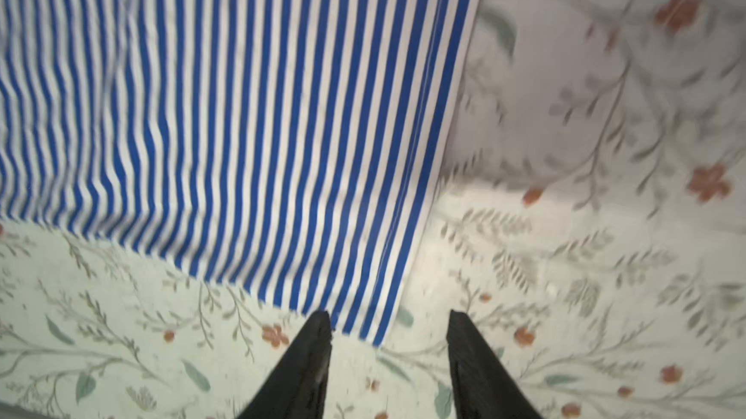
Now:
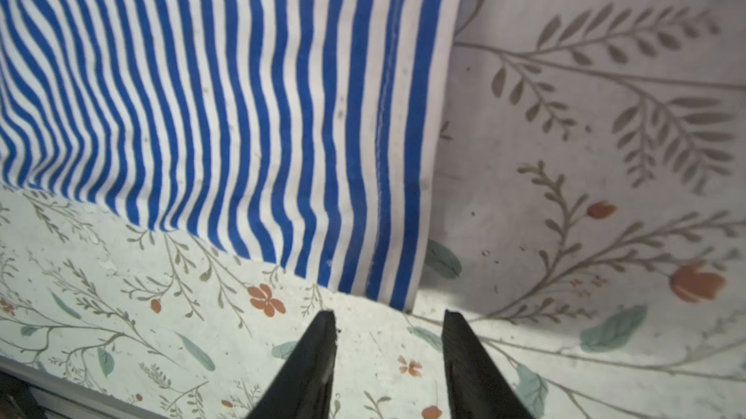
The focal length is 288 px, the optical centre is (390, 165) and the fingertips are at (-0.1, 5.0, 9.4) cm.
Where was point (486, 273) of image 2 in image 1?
[426, 325]
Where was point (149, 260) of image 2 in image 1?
[178, 299]
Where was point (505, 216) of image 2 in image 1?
[440, 295]
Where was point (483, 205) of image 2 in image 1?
[429, 288]
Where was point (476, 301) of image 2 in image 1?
[419, 342]
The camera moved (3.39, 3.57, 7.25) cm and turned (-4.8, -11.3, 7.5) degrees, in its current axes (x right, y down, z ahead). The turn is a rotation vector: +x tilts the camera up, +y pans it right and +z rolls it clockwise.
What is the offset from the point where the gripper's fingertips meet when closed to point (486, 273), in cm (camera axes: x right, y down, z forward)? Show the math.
In image 1: (426, 325)
Lens distortion: small, but non-square pixels can throw off triangulation
Depth: about 9.7 cm
Right of the camera: about 3.3 cm
Down from the camera: about 3.5 cm
Offset = (right, down, depth) - fingertips = (3.3, 3.5, 9.7) - (-0.1, 5.0, 9.4) = (3.4, -1.5, 0.3) cm
Between the fingers? maybe
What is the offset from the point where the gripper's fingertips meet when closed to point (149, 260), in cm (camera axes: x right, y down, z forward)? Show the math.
In image 1: (178, 299)
Lens distortion: small
With the camera's turn undone = (178, 299) rotated by (4.8, 11.3, -7.5) degrees = (275, 278)
Parallax in x = 275 - 149 = 126 px
Pixels from centre = 275 - 390 = -115 px
Depth = (focal length * move right - pixels from centre * move ahead) / parallax = (288 * 3.39 - (-115) * 7.25) / 126 = (976.32 - (-833.75)) / 126 = 1810.07 / 126 = 14.4 cm
Right of the camera: about -12.1 cm
Down from the camera: about 4.5 cm
Offset = (right, down, depth) - fingertips = (-12.1, 4.5, 14.4) - (-0.1, 5.0, 9.4) = (-12.0, -0.5, 5.0) cm
Between the fingers? no
